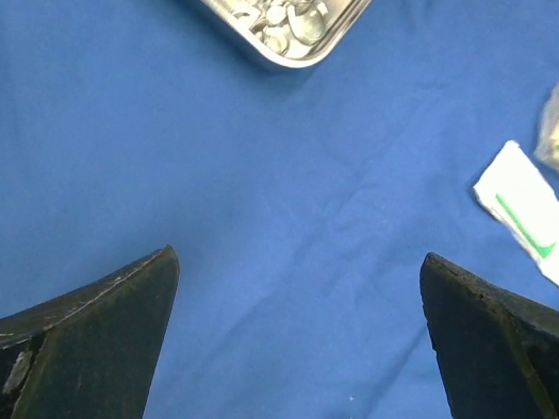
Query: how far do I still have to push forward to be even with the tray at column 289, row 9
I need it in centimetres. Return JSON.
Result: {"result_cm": 20.7}
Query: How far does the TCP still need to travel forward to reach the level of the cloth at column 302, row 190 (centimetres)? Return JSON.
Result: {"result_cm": 11.3}
